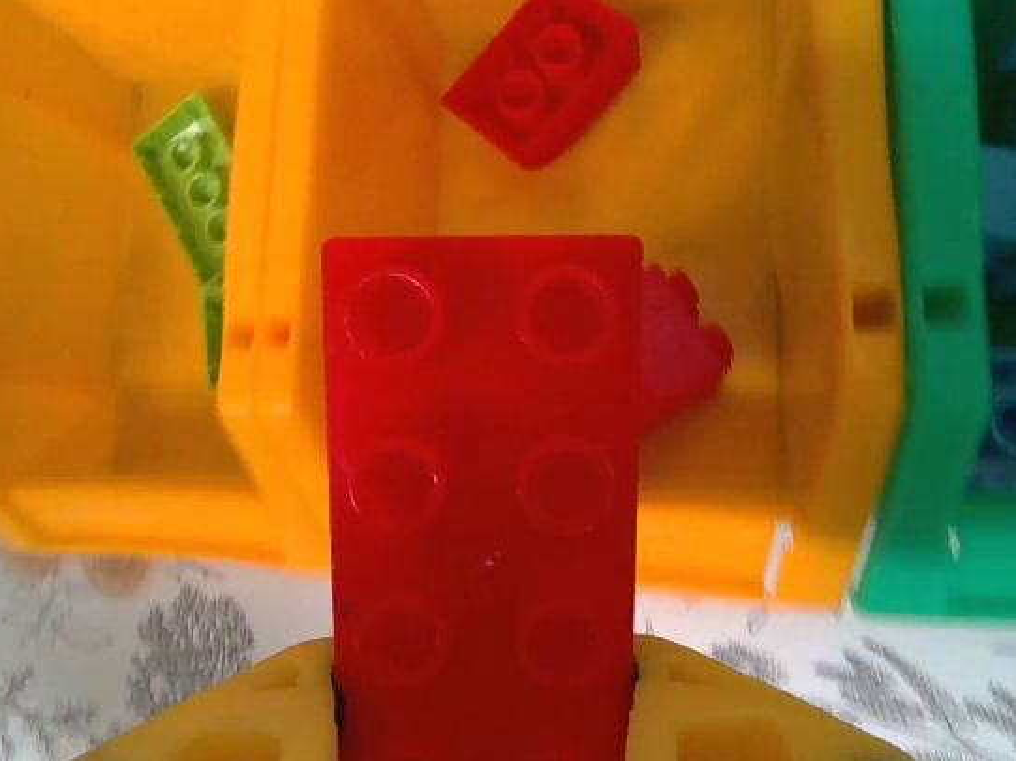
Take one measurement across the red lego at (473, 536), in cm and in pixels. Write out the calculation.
True size: about 3.1 cm
Edge pixels: (333, 536), (633, 536)
Size in pixels = 633 - 333 = 300 px
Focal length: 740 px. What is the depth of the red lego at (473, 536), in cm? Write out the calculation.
Distance = focal length * true size / size in pixels = 740 * 3.1 / 300 = 7.6 cm
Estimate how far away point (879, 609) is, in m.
0.153
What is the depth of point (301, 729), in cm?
6.9
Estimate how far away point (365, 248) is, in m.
0.072
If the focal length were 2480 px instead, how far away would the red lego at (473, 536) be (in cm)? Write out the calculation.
Distance = focal length * true size / size in pixels = 2480 * 3.1 / 300 = 25.6 cm
